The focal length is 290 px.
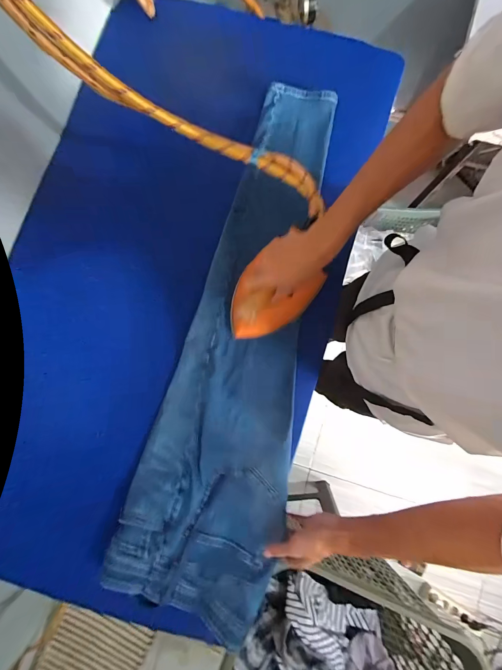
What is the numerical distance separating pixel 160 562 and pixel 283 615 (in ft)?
1.35

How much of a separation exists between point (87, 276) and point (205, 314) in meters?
0.30

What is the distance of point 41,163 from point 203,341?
562 millimetres

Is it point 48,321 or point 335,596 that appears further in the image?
point 335,596

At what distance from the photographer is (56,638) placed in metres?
1.21

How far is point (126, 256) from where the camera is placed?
2.206 feet

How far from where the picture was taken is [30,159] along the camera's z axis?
630 millimetres

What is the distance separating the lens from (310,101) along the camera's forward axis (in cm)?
59.4

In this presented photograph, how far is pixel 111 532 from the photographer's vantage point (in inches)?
19.21

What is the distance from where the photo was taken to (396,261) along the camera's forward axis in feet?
1.46

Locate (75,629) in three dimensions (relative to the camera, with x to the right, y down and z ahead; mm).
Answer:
(-750, 1257, 1230)

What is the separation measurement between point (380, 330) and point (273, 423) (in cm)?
26.1

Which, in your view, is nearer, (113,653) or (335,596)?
(335,596)

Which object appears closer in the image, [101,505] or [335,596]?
[101,505]

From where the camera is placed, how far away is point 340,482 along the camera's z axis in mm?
1263

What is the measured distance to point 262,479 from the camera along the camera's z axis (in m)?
0.51

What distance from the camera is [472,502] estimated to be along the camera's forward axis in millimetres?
347

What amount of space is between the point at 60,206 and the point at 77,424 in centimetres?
46.0

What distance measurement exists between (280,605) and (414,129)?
0.97m

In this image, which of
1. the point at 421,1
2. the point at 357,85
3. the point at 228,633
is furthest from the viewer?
the point at 421,1

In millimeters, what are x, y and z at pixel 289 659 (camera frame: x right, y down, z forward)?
(82, 696, 618)

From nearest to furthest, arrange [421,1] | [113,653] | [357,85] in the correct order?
[357,85] < [421,1] < [113,653]

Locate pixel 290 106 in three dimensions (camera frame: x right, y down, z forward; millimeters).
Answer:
(82, -474, 597)
